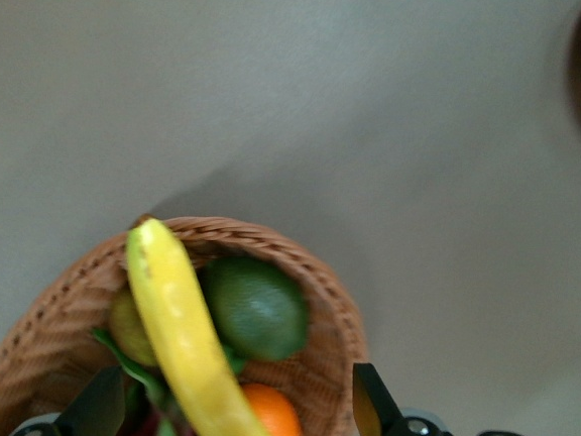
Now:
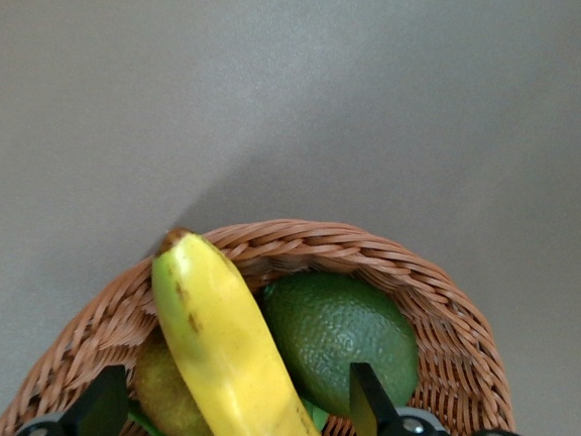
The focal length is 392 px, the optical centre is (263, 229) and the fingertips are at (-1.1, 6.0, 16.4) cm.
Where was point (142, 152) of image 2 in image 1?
[135, 155]
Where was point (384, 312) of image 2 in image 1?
[285, 290]
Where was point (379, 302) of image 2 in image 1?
[285, 284]
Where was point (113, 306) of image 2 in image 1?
[100, 259]
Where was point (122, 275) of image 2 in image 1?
[108, 240]
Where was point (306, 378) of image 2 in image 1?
[225, 326]
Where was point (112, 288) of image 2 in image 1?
[100, 247]
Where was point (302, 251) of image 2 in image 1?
[230, 240]
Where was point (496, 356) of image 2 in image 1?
[360, 332]
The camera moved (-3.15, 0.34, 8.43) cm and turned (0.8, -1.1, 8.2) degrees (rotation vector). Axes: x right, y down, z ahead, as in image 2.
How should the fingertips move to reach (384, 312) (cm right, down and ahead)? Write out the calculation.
Match in image 1: (285, 290)
Lens distortion: small
Without the rotation = (285, 290) rotated by (-0.8, 1.1, -8.2) degrees = (301, 291)
Parallax in x = 301 - 384 = -83 px
Pixels from centre = 301 - 263 = 38 px
Depth = (focal length * move right - pixels from centre * move ahead) / parallax = (392 * (-3.15) - 38 * 8.43) / (-83) = (-1234.8 - 320.34) / (-83) = -1555.14 / (-83) = 18.7 cm
Right of the camera = (x - centre x) * depth / focal length = (384 - 263) * 18.7 / 392 = 5.8 cm
Down from the camera = (y - centre y) * depth / focal length = (312 - 229) * 18.7 / 392 = 4.0 cm
From the fingertips = (right, down, depth) - fingertips = (5.8, 4.0, 18.7) - (-1.1, 6.0, 16.4) = (6.9, -2.0, 2.3) cm
If I closed now, would that point be between the fingertips? no
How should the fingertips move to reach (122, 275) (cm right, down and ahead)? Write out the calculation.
Match in image 1: (108, 240)
Lens distortion: small
Without the rotation = (108, 240) rotated by (-0.8, 1.1, -8.2) degrees = (120, 267)
Parallax in y = 267 - 275 = -8 px, too small to triangulate
Estimated depth ~ 17.5 cm
Right of the camera = (x - centre x) * depth / focal length = (122 - 263) * 17.5 / 392 = -6.3 cm
Down from the camera = (y - centre y) * depth / focal length = (275 - 229) * 17.5 / 392 = 2.1 cm
From the fingertips = (right, down, depth) - fingertips = (-6.3, 2.1, 17.5) - (-1.1, 6.0, 16.4) = (-5.2, -3.9, 1.1) cm
If I closed now, would that point be between the fingertips? no
